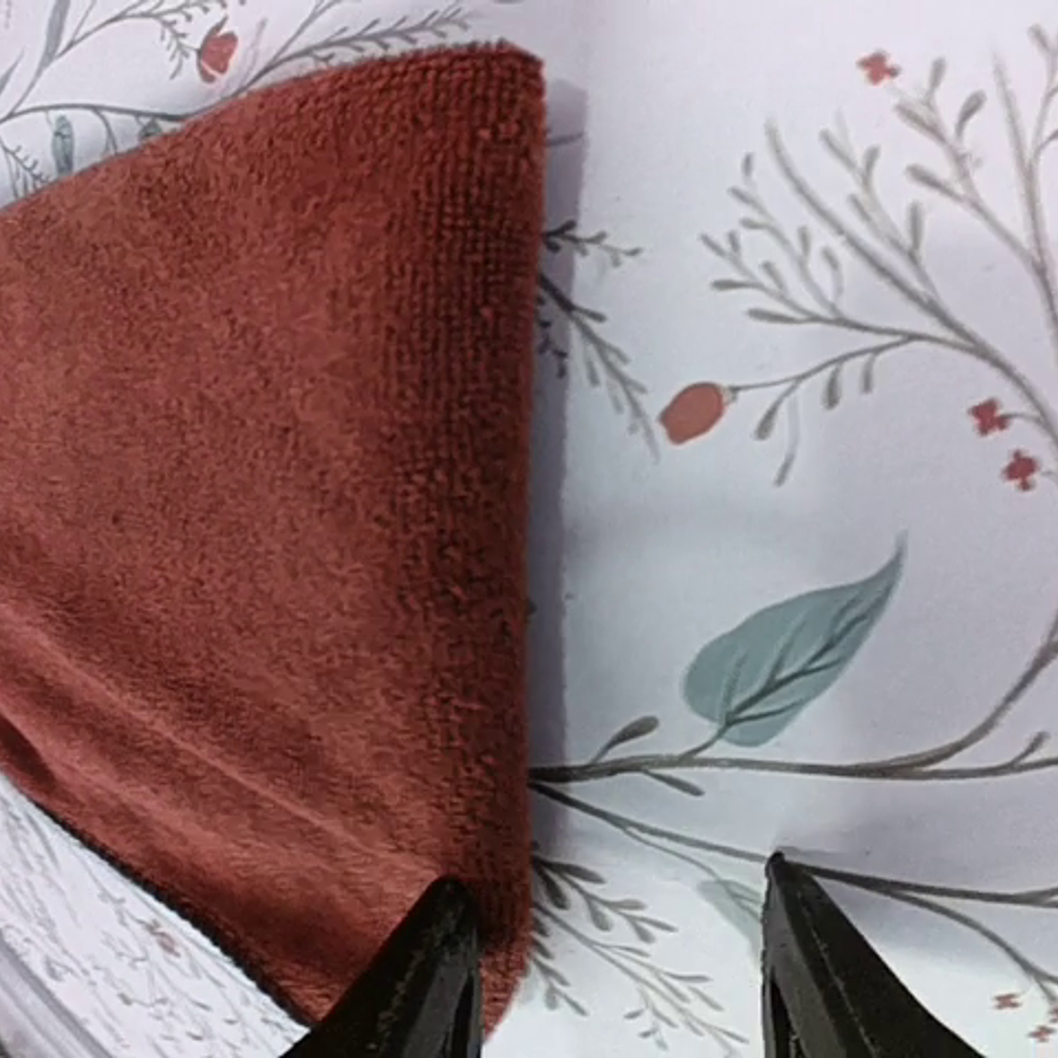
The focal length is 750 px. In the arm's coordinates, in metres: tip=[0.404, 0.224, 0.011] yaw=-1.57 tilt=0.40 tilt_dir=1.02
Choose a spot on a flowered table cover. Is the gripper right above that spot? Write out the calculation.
Flowered table cover: at (924, 594)
Going straight down, the gripper lands at: (641, 871)
Error right in the picture ≈ 0.034 m
Error up in the picture ≈ 0.046 m
Picture right, in the arm's axes = (cos(yaw), sin(yaw)) = (cos(-1.57), sin(-1.57)) = (0.001, -1.000)
Picture up, in the arm's axes = (-sin(yaw), cos(yaw)) = (1.000, 0.001)
Move = error right * picture right + error up * picture up = 0.034 * (0.001, -1.000) + 0.046 * (1.000, 0.001) = (0.046, -0.034) m
Goal = tip + move = (0.404, 0.224) + (0.046, -0.034) = (0.450, 0.190) m
Length of the move = sqrt(0.046^2 + (-0.034)^2) = 0.057 m
Lined up (within 0.02 m)? 0.057 >= 0.02, so no
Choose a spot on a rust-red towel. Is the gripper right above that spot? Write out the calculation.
Rust-red towel: at (219, 375)
Going straight down, the gripper lands at: (641, 871)
Error right in the picture ≈ -0.060 m
Error up in the picture ≈ 0.072 m
Picture right, in the arm's axes = (cos(yaw), sin(yaw)) = (cos(-1.57), sin(-1.57)) = (0.001, -1.000)
Picture up, in the arm's axes = (-sin(yaw), cos(yaw)) = (1.000, 0.001)
Move = error right * picture right + error up * picture up = -0.060 * (0.001, -1.000) + 0.072 * (1.000, 0.001) = (0.072, 0.060) m
Goal = tip + move = (0.404, 0.224) + (0.072, 0.060) = (0.476, 0.284) m
Length of the move = sqrt(0.072^2 + 0.060^2) = 0.094 m
Lined up (within 0.02 m)? 0.094 >= 0.02, so no
